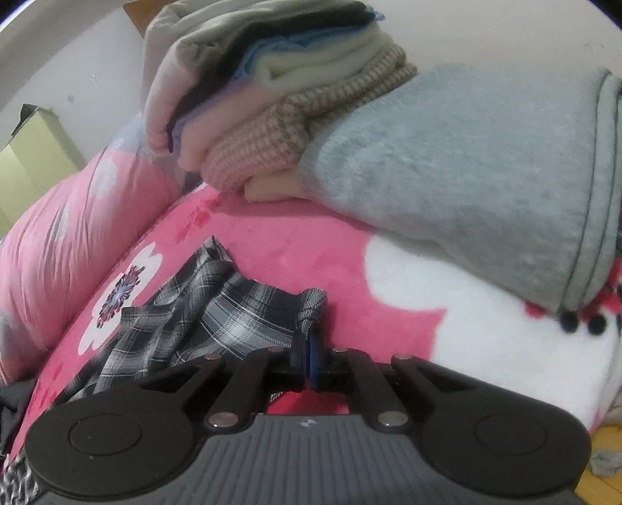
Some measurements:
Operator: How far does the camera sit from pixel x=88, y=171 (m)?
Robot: 0.554 metres
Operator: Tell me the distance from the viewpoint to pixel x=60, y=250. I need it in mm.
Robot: 479 millimetres
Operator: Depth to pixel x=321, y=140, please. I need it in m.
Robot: 0.215 metres
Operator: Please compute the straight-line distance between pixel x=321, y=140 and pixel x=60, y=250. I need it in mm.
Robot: 630 millimetres
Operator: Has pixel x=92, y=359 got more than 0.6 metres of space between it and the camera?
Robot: No
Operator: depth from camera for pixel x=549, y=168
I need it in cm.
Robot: 8.4 centimetres
